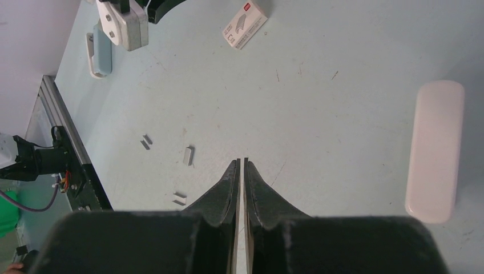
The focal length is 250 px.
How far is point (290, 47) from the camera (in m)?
0.286
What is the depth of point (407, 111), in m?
0.221
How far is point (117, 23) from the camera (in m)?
0.224
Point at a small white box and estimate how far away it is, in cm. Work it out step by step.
Location: (249, 19)
Edge pixels: (234, 17), (253, 33)
Size in pixels = √((253 - 234)² + (33 - 17)²) = 25 px
True size ≈ 3.1 cm
Depth = focal length · true size / size in pixels = 250 · 3.1 / 25 = 31.0 cm
